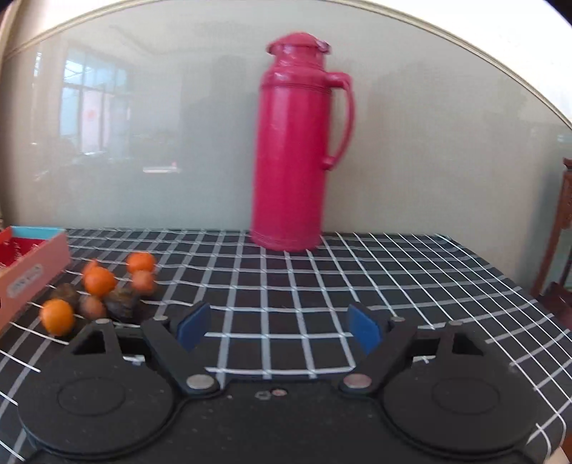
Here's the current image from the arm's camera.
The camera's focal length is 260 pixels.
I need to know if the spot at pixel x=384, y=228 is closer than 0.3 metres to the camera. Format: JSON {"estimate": false}
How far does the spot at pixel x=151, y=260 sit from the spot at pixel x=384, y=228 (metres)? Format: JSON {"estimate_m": 0.494}
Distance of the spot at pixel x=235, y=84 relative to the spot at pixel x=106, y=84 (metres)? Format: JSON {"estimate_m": 0.302}
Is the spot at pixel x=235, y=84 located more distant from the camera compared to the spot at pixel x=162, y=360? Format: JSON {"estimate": true}
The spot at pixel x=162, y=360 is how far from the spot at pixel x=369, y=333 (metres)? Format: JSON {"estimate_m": 0.080}
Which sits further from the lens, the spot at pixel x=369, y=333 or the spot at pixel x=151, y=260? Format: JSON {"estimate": "spot at pixel x=151, y=260"}
